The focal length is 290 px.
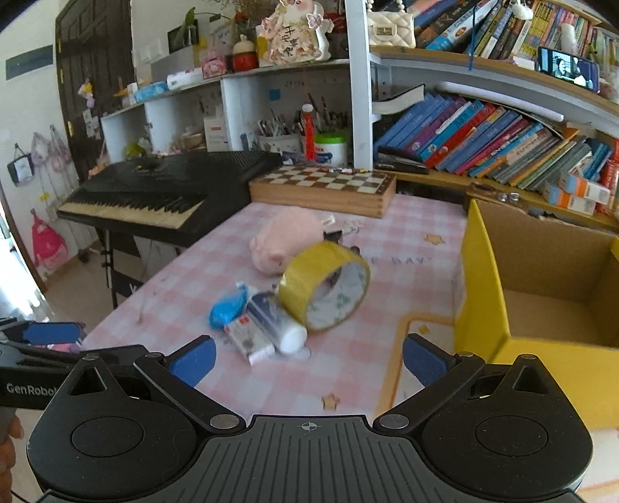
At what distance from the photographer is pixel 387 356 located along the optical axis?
0.891 feet

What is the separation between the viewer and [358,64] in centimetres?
48.6

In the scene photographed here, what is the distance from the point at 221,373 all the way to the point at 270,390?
0.055 m

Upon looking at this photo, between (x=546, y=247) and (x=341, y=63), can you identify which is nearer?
(x=546, y=247)

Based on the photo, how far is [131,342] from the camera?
297mm

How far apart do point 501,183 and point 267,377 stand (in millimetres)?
670

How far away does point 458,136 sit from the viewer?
0.559 meters

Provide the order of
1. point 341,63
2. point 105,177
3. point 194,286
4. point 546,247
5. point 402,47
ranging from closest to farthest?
point 546,247
point 194,286
point 402,47
point 341,63
point 105,177

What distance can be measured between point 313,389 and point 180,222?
0.441 meters

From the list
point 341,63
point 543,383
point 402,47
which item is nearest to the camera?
point 543,383

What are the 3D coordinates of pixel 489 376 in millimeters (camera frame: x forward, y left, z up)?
(74, -56, -34)

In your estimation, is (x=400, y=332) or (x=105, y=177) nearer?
(x=400, y=332)

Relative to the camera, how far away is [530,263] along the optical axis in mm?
298

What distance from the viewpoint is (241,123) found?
809mm

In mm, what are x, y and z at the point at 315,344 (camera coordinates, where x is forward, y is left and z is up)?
(291, -4, -80)

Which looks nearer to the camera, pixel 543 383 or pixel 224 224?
pixel 543 383

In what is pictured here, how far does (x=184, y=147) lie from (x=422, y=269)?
38.13 inches

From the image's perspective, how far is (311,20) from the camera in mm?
449

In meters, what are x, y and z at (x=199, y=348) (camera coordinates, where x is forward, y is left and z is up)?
(0.111, 0.047, -0.034)

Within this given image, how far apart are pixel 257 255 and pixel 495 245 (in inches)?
11.98

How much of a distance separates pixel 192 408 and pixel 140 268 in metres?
1.936

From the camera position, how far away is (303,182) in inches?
22.26

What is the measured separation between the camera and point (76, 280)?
1709 millimetres
